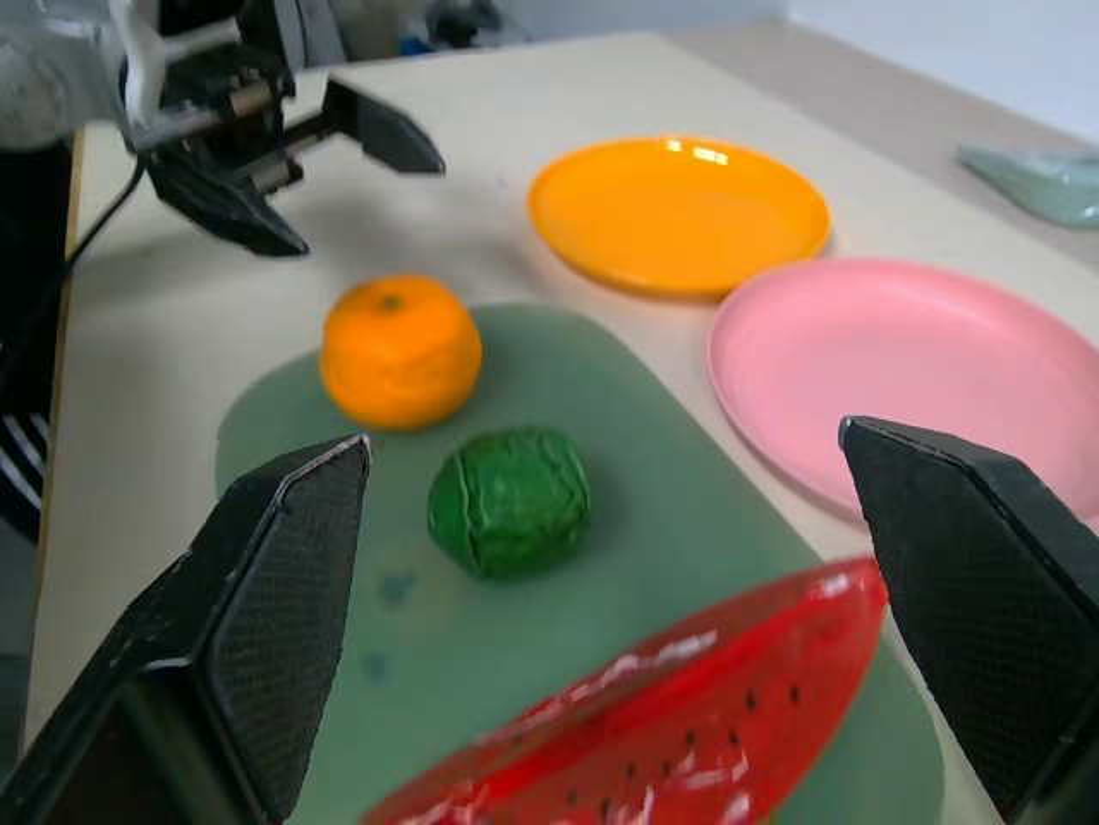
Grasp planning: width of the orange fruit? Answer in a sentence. From the image, the width of the orange fruit is estimated at 7 cm.
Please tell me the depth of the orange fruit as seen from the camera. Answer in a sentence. The camera sees the orange fruit at a depth of 28 cm.
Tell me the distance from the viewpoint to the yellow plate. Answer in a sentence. The yellow plate appears at a camera distance of 47 cm.
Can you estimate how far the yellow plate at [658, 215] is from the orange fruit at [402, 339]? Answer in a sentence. The segment joining the orange fruit at [402, 339] and the yellow plate at [658, 215] has a length of 25 cm.
